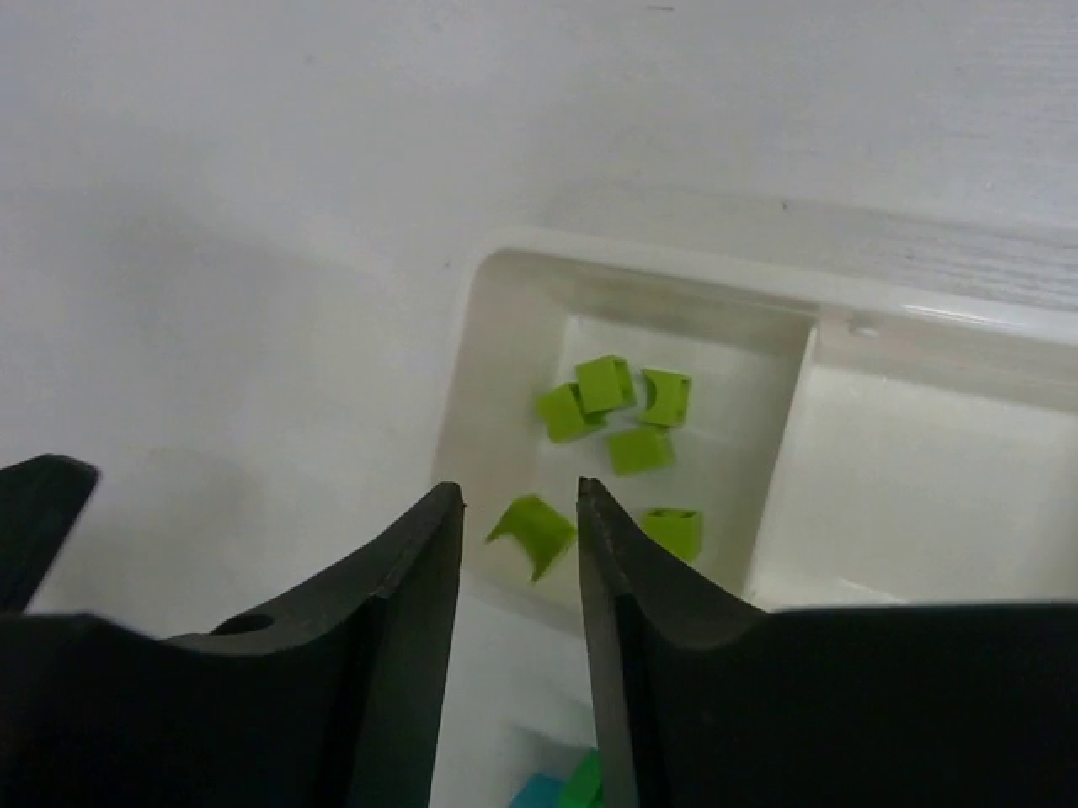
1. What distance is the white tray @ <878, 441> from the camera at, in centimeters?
Around 19.2 cm.
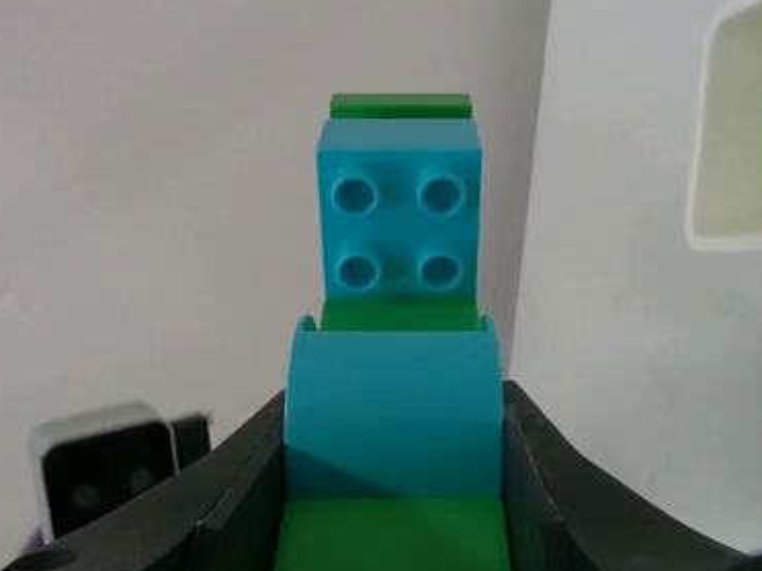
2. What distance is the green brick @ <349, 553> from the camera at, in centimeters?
Around 10.9 cm.
